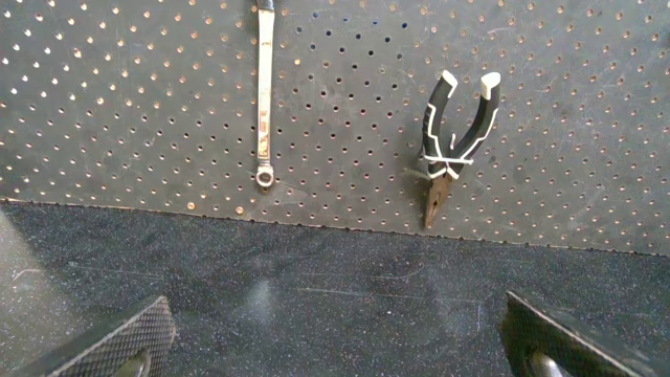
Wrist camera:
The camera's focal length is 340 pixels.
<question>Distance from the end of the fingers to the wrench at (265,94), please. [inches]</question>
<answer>10.1 in.</answer>
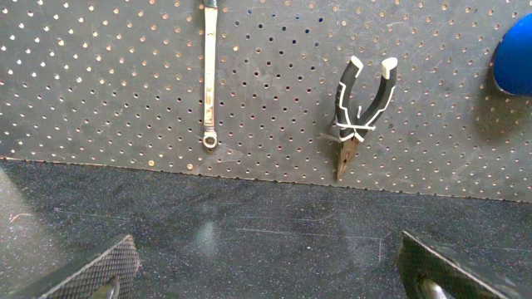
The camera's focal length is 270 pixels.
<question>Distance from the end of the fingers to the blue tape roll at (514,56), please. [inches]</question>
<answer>14.3 in.</answer>
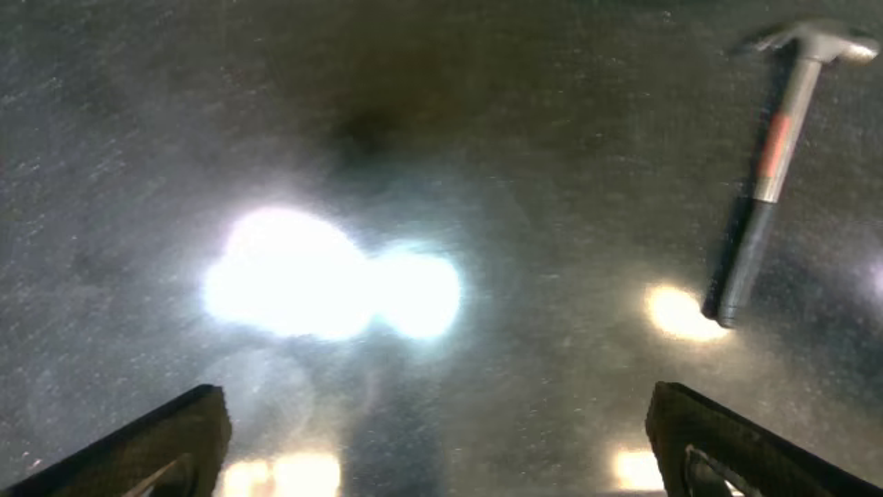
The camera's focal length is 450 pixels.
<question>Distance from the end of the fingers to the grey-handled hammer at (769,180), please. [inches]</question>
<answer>10.6 in.</answer>
